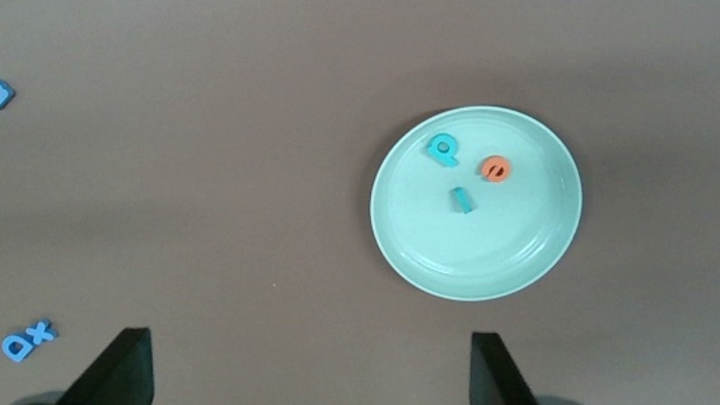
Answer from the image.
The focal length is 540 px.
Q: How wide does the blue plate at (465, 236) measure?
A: about 0.196 meters
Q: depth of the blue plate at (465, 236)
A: about 0.541 meters
